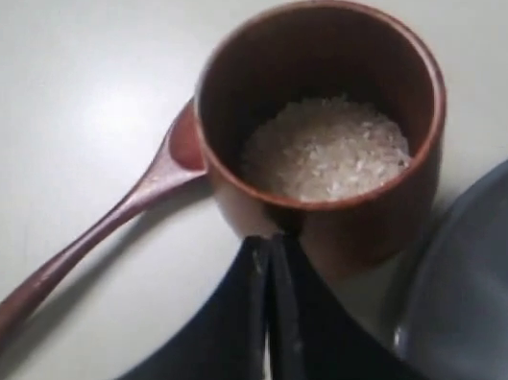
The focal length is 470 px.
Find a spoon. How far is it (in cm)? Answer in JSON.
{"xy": [176, 165], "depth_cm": 20.2}
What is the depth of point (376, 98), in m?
0.163
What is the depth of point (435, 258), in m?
0.166
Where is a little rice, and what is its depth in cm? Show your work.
Position in the image: (331, 149)
Edge pixels: (242, 154), (408, 144)
Apparent size = √((408 − 242)² + (154 − 144)²) = 166 px
Actual size ≈ 5.7 cm
Distance = focal length × actual size ÷ apparent size = 470 × 5.7 ÷ 166 = 16.1 cm
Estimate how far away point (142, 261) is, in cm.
19.0
